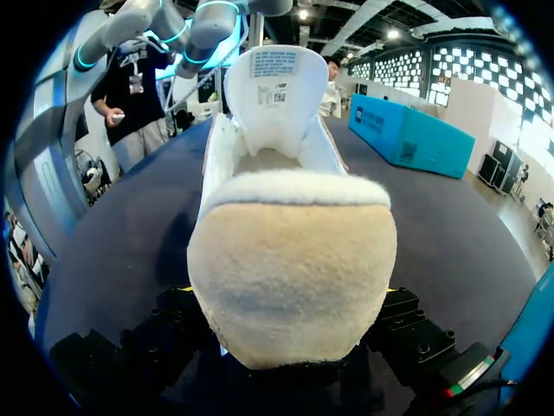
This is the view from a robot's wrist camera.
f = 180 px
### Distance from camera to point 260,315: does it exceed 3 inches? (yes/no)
no

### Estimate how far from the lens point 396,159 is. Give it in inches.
13.6

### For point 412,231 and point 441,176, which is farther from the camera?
point 441,176

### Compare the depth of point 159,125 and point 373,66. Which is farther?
point 373,66

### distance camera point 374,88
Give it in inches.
183.3

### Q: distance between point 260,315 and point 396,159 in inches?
16.5

